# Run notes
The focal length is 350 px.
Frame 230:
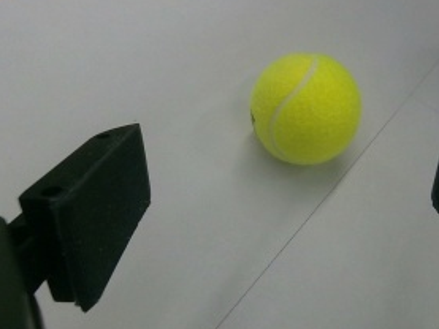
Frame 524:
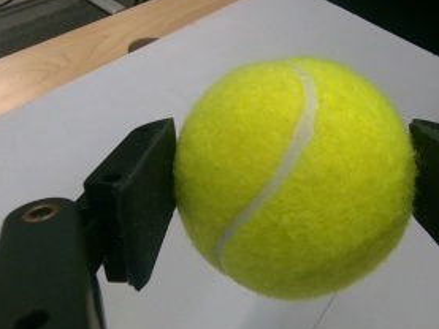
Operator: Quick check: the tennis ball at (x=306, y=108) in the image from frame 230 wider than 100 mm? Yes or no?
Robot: no
